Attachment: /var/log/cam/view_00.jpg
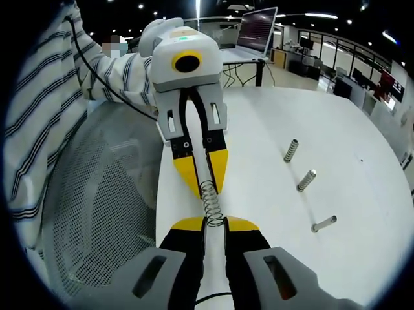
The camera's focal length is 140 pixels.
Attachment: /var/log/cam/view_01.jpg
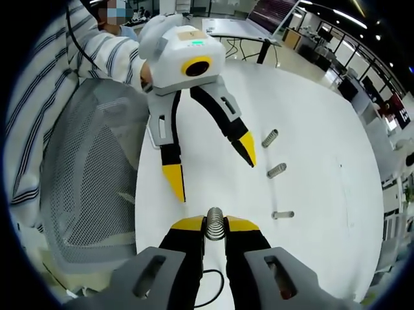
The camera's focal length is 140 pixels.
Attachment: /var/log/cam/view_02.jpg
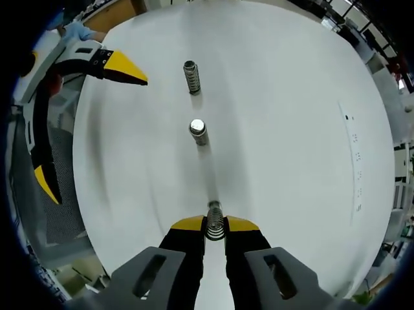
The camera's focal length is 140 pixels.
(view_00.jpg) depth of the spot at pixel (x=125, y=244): 15.8 centimeters
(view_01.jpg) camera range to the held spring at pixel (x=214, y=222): 10.7 centimeters
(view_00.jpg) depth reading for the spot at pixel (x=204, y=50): 9.1 centimeters
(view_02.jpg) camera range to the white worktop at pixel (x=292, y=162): 16.9 centimeters
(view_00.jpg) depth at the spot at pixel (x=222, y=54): 48.8 centimeters
